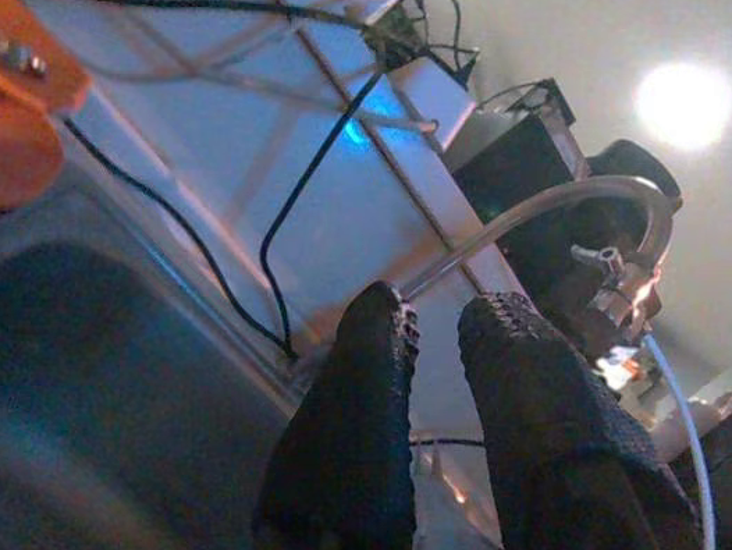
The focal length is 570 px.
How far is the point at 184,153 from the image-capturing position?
1.665 feet

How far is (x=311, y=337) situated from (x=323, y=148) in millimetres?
215

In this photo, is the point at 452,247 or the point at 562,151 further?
the point at 562,151

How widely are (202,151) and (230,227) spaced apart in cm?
7.5

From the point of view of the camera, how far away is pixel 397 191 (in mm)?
550

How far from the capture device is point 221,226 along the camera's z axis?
21.03 inches

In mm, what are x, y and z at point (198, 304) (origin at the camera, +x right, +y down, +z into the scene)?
(-139, 24, 468)

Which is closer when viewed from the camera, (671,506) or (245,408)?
(671,506)

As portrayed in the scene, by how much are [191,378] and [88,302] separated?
0.350 ft

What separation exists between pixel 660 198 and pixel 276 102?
330 millimetres

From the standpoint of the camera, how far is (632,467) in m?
0.060

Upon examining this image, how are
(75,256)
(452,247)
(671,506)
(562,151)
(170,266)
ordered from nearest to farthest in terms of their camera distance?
(671,506), (75,256), (170,266), (452,247), (562,151)

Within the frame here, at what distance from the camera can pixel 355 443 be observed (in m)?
0.064

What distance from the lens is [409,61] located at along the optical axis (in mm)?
501

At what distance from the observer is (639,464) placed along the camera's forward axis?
61 millimetres

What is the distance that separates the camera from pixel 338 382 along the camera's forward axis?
0.073 meters

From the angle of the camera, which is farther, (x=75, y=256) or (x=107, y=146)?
(x=107, y=146)

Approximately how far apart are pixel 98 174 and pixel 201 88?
0.114m

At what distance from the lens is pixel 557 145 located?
26.58 inches

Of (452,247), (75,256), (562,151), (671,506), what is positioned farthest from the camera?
(562,151)

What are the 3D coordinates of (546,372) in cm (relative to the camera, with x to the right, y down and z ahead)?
(2.3, 1.3, 7.1)

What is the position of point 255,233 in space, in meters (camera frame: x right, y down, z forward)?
(-0.106, -0.040, 0.541)

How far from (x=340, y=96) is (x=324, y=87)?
0.016 m
